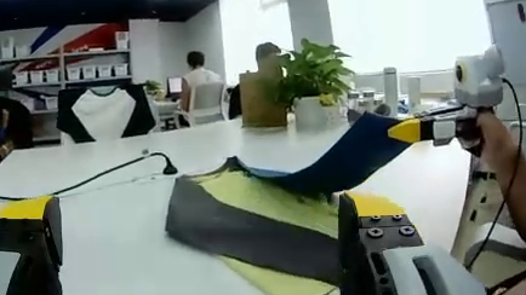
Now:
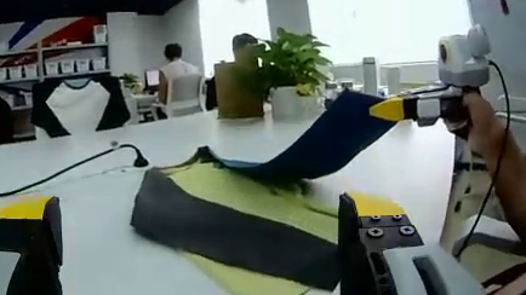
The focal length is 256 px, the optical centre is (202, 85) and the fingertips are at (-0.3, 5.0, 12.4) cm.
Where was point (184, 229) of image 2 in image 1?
[217, 234]
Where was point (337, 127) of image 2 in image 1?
[359, 145]
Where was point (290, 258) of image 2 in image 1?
[318, 260]
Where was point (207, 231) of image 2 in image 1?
[239, 236]
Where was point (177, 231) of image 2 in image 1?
[210, 236]
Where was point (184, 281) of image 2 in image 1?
[215, 281]
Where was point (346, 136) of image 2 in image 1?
[367, 153]
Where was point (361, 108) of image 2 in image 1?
[381, 129]
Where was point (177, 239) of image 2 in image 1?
[210, 244]
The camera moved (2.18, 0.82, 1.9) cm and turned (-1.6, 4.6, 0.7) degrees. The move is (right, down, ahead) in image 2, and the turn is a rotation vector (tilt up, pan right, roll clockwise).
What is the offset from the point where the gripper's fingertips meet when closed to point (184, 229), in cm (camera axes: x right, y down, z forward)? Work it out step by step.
In image 1: (217, 234)
Lens distortion: too large to triangulate
Estimated depth: about 29.2 cm
Right of the camera: about -2.3 cm
Down from the camera: about 18.6 cm
From the fingertips = (right, down, depth) - fingertips = (-2.3, 18.6, 29.2) - (-0.3, 5.0, 12.4) = (-2.0, 13.6, 16.8) cm
Between the fingers? no
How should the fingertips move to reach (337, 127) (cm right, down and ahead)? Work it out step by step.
In image 1: (359, 145)
Lens distortion: too large to triangulate
Estimated depth: about 30.5 cm
Right of the camera: about 18.1 cm
Down from the camera: about 5.6 cm
From the fingertips = (right, down, depth) - fingertips = (18.1, 5.6, 30.5) - (-0.3, 5.0, 12.4) = (18.4, 0.6, 18.1) cm
Between the fingers? no
